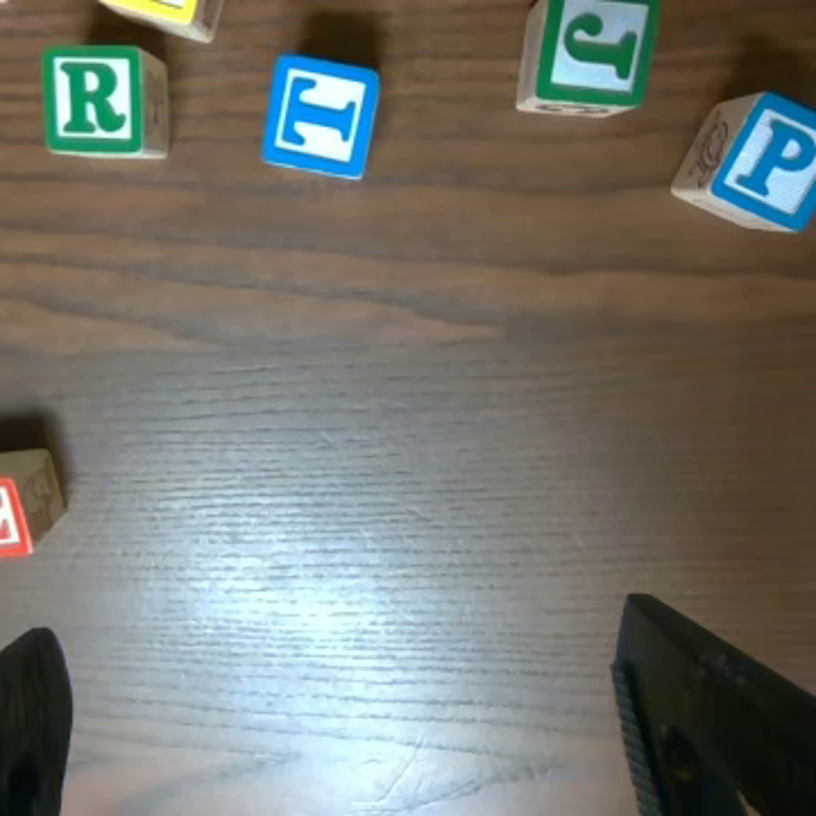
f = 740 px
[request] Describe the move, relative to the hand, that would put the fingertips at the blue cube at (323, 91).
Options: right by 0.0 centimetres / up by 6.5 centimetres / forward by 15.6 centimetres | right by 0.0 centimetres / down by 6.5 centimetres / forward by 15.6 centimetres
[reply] right by 0.0 centimetres / up by 6.5 centimetres / forward by 15.6 centimetres
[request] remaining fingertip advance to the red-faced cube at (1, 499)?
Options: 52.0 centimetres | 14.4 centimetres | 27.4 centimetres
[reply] 14.4 centimetres
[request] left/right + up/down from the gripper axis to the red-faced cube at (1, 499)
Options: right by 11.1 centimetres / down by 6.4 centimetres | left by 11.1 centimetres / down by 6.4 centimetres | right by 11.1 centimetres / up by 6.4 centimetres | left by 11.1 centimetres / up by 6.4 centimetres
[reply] left by 11.1 centimetres / down by 6.4 centimetres
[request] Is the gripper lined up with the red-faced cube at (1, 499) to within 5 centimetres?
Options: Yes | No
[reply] No
